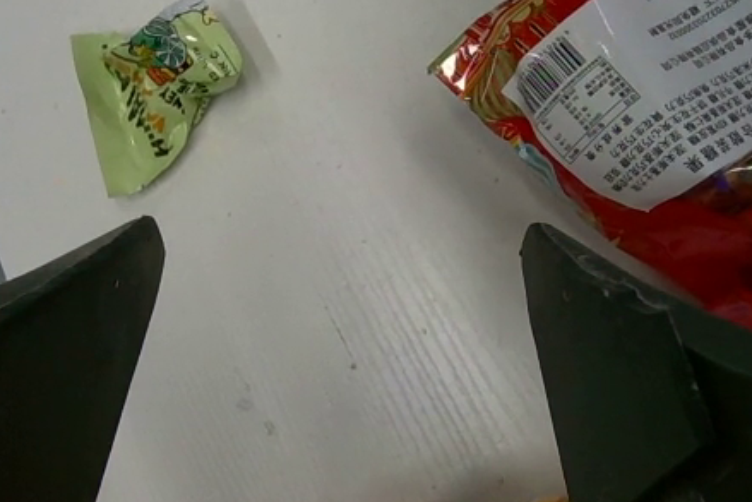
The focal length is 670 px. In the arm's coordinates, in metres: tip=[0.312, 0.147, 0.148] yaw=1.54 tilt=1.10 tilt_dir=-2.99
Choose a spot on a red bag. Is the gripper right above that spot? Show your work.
Red bag: at (728, 120)
Where the gripper would land: (459, 262)
Gap right in the picture ≈ 0.089 m
Gap up in the picture ≈ 0.034 m
Picture right, in the arm's axes = (cos(yaw), sin(yaw)) = (cos(1.54), sin(1.54)) = (0.031, 1.000)
Picture up, in the arm's axes = (-sin(yaw), cos(yaw)) = (-1.000, 0.031)
Move = gap right × picture right + gap up × picture up = 0.089 × (0.031, 1.000) + 0.034 × (-1.000, 0.031) = (-0.031, 0.090) m
New position = tip + move = (0.312, 0.147) + (-0.031, 0.090) = (0.281, 0.237) m
Length of the move = √((-0.031)² + 0.090²) = 0.095 m
Lined up (within 0.02 m)? 0.095 ≥ 0.02, so no
